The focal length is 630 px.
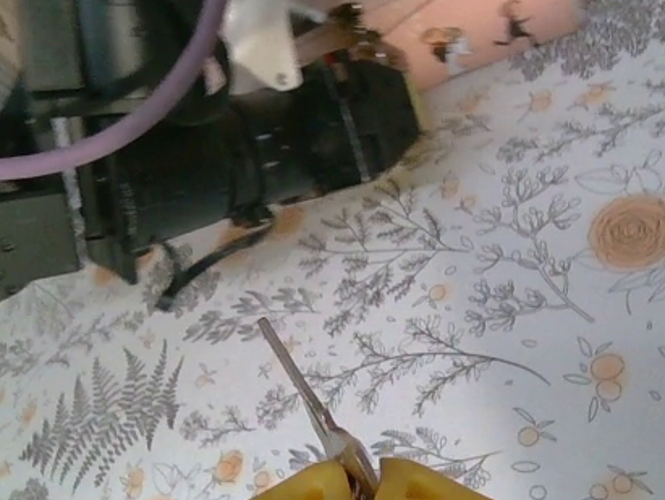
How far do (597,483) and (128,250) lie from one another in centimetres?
20.5

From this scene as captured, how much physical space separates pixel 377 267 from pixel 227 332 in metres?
0.110

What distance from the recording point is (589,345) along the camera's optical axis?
260mm

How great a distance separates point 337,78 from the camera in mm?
303

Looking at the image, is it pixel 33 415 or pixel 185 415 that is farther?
pixel 33 415

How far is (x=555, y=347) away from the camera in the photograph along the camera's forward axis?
0.269 m

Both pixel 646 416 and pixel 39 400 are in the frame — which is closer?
pixel 646 416

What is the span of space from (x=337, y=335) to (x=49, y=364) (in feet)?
0.914

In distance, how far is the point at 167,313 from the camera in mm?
448

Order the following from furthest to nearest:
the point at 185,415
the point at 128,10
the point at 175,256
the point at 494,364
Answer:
the point at 175,256
the point at 185,415
the point at 494,364
the point at 128,10

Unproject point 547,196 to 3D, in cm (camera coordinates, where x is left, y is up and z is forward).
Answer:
(-10.8, 2.7, 31.3)

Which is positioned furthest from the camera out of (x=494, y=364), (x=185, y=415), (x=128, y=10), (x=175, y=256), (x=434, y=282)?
(x=175, y=256)

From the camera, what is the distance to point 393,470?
3.39 inches

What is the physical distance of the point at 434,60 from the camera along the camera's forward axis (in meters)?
0.393

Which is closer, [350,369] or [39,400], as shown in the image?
[350,369]

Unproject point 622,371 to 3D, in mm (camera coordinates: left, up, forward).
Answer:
(-116, -49, 247)

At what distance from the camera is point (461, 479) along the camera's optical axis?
10.31 inches

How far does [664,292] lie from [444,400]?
105 mm

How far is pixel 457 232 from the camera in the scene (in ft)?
1.097

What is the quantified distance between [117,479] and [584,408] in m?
0.281

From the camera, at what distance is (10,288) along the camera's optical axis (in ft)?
0.787

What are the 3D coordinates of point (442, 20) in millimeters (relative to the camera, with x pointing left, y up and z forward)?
(-64, 134, 368)

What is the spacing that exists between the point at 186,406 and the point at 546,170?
0.248 m
